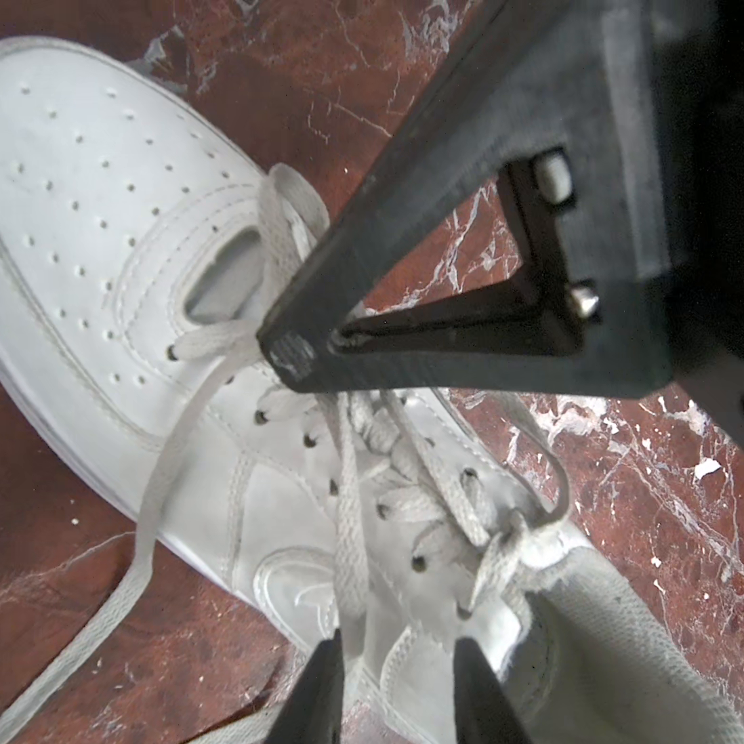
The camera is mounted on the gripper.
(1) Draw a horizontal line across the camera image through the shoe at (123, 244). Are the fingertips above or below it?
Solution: Below
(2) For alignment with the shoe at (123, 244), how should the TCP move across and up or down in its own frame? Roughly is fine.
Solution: Left 7 centimeters, up 7 centimeters
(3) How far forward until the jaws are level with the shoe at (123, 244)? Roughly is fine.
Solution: 6 centimeters
